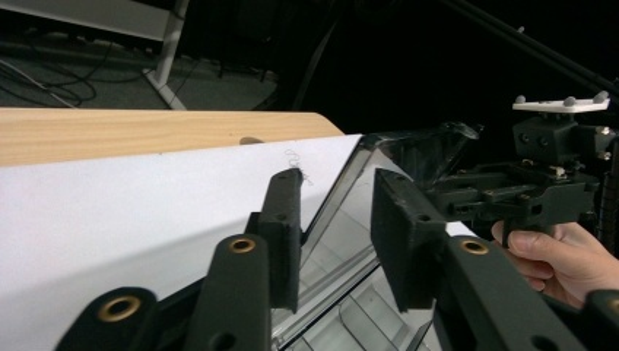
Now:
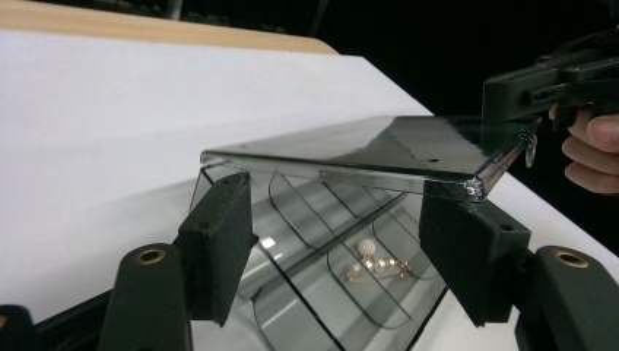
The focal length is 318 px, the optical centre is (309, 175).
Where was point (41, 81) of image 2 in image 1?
[42, 233]
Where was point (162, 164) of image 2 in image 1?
hidden
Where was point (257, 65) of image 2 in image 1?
[264, 164]
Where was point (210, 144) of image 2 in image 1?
hidden
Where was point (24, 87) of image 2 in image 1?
[22, 246]
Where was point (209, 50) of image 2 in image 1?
[216, 153]
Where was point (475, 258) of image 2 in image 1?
on the gripper
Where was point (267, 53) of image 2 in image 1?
[273, 146]
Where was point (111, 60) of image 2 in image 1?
[117, 186]
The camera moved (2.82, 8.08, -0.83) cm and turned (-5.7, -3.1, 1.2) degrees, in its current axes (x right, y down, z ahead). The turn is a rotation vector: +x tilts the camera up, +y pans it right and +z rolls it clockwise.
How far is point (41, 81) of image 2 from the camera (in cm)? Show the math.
Match in image 1: (42, 233)
Lens distortion: small
Without the rotation = (42, 233) rotated by (5.7, 3.1, -1.2) degrees = (74, 204)
Parallax in y = 204 - 81 = 123 px
Pixels from centre = 204 - 175 = 29 px
Depth = (focal length · move down - pixels from centre · move ahead) / parallax = (318 · 8.08 - 29 · (-0.83)) / 123 = (2569.44 - (-24.07)) / 123 = 2593.51 / 123 = 21.1 cm
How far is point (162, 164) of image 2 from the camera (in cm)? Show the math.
Match in image 1: hidden, so can't triangulate
Depth ≈ 20.4 cm
